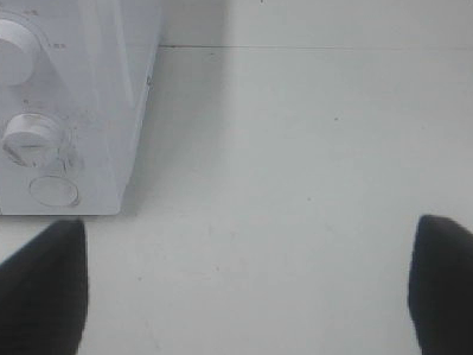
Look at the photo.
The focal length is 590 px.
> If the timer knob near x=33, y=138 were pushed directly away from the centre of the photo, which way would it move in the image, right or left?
left
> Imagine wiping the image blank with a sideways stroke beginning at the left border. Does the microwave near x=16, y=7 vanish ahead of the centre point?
yes
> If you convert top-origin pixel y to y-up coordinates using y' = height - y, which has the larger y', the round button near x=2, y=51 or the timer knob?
the round button
